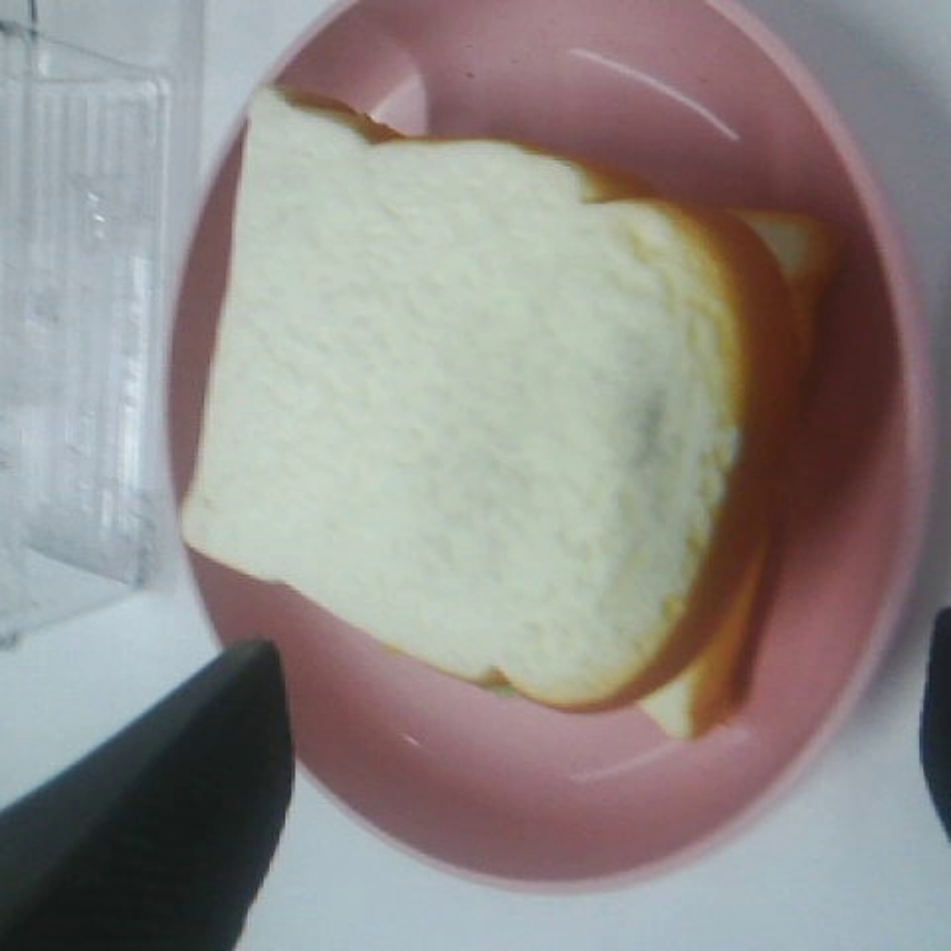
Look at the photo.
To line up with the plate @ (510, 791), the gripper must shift left.
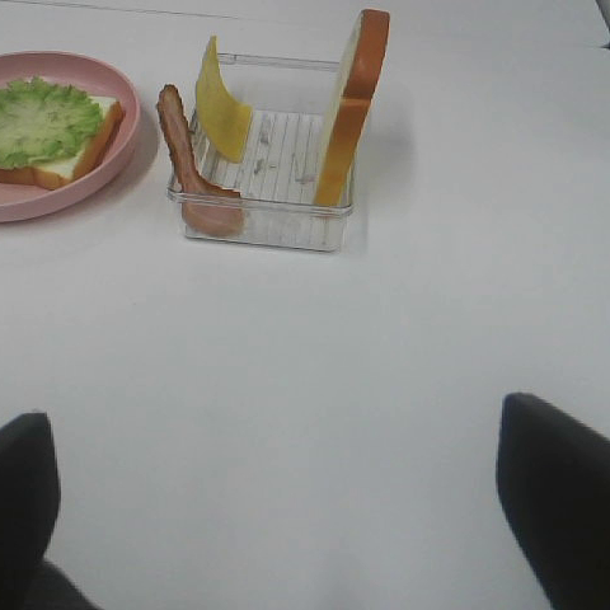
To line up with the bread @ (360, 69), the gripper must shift right.
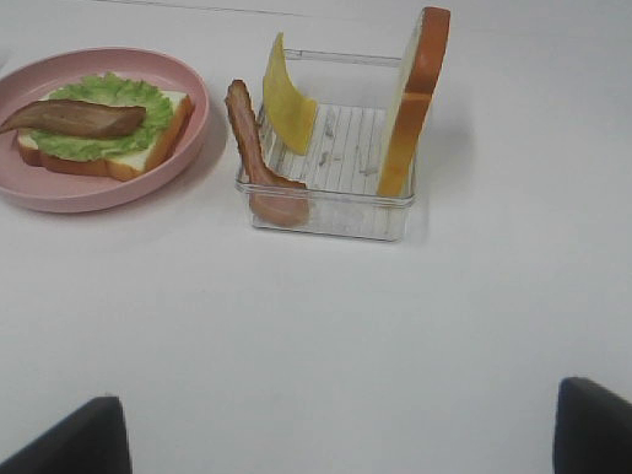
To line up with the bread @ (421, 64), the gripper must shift right.
